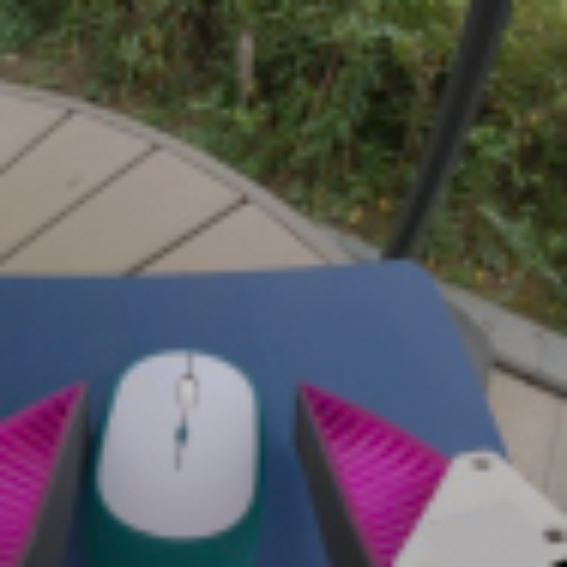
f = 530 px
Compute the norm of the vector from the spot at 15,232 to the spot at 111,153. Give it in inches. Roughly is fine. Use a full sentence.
A string stretched from the spot at 15,232 to the spot at 111,153 would measure 3 inches.
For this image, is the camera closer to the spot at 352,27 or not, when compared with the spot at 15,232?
No.
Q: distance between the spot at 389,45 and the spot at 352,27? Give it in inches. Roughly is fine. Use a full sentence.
distance from the spot at 389,45 to the spot at 352,27 is roughly 4 inches
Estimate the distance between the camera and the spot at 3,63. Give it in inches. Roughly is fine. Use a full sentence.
The spot at 3,63 lies at roughly 63 inches from the camera.
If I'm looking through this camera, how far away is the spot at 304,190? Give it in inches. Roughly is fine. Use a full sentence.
The camera is separated from the spot at 304,190 by 57 inches.
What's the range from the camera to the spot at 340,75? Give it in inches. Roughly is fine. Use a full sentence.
In this image, the depth of the spot at 340,75 is roughly 49 inches.
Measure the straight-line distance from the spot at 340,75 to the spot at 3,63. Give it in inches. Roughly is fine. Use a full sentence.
Measured in 3D, the distance from the spot at 340,75 to the spot at 3,63 is 50 inches.
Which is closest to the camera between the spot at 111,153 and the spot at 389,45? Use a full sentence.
Out of the spot at 111,153 and the spot at 389,45, closest to the camera is the spot at 111,153.
